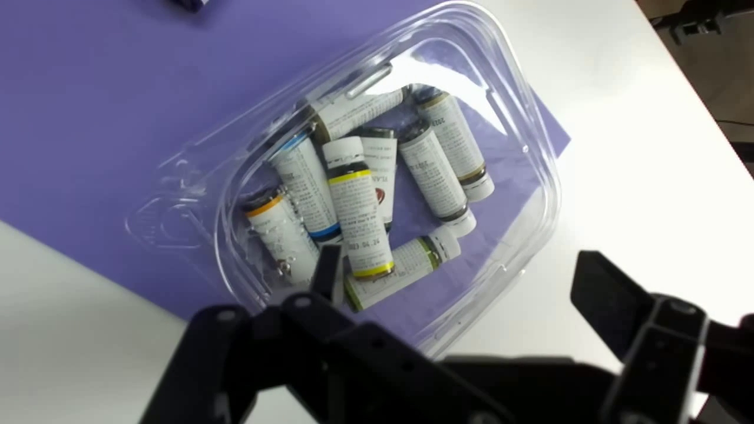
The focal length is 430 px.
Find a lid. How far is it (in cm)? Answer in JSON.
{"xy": [344, 149], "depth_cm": 22.8}
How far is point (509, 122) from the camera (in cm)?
30.6
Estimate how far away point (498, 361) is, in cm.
9.7
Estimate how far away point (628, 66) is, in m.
0.34
